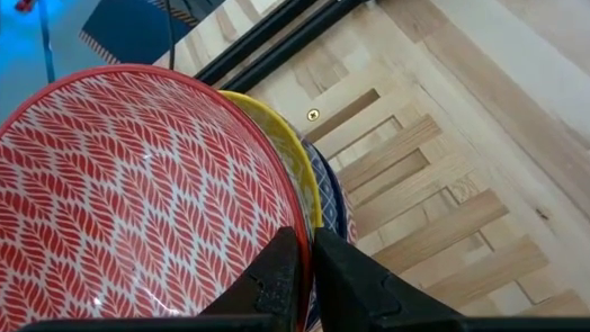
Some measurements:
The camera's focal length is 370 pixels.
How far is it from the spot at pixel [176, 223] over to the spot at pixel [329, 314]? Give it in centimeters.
8.7
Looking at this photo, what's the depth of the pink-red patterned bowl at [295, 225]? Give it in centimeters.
10.1
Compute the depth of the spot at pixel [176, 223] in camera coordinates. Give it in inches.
5.8
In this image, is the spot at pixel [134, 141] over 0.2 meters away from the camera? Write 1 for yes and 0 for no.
0
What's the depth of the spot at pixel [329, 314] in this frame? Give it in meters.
0.081
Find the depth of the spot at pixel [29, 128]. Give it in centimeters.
13.2
